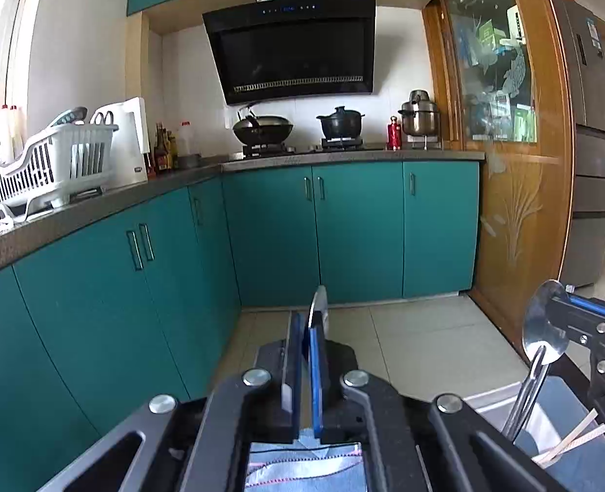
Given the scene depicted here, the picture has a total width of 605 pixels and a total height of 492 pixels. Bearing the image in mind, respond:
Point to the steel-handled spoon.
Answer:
(543, 342)

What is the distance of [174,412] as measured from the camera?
0.063 meters

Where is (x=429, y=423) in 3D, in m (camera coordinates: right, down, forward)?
(0.034, 0.047, 0.064)

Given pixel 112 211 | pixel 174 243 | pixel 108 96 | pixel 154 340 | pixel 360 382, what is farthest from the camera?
pixel 108 96

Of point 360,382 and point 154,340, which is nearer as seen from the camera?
point 360,382

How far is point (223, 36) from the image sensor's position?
1.294 m

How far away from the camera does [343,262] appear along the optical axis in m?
1.469

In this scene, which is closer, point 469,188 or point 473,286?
point 469,188

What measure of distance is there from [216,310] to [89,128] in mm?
859

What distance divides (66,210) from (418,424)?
1.915 feet

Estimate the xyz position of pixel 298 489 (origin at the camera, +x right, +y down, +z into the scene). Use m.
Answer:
(-0.006, 0.274, 0.255)

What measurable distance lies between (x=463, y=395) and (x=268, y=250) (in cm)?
108.3

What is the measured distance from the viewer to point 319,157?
130.6cm

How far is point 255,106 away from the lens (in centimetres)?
169.5

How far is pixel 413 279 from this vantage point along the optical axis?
1.493 m

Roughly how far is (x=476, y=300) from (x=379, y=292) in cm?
56.6

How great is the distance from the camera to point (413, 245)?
1.431 m

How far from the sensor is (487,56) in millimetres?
1036
